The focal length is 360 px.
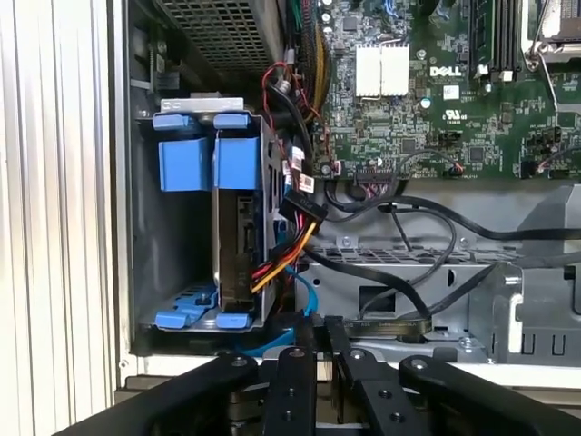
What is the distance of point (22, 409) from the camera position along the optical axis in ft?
1.19

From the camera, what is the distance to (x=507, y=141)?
12.25 inches

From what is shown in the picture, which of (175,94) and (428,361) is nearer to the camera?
(428,361)

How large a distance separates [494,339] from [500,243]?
145mm

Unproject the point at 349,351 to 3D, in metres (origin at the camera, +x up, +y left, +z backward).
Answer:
(-0.040, -0.019, -0.112)

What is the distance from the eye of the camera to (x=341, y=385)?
103mm

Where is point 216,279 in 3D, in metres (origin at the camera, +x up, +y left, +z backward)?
(-0.031, 0.040, -0.198)

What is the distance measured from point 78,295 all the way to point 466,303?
1.147ft

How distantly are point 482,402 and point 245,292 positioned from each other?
0.13 metres

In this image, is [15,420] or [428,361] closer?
[428,361]

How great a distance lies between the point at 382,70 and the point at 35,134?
0.34 meters

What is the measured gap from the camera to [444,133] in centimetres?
30.4

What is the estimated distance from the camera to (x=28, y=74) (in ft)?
1.16

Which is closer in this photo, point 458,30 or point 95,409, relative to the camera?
point 95,409

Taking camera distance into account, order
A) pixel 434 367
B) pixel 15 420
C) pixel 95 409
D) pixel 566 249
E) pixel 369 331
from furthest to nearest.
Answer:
1. pixel 15 420
2. pixel 566 249
3. pixel 95 409
4. pixel 369 331
5. pixel 434 367

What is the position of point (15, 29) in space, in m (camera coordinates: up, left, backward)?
(0.191, 0.271, -0.352)

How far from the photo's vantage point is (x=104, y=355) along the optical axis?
0.652 feet

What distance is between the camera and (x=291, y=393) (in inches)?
3.30

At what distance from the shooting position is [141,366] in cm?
18.1

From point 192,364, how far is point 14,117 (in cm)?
33.7

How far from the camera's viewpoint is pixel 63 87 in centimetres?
35.1

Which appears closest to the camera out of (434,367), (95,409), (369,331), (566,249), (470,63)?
(434,367)

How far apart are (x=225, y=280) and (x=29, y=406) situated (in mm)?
324
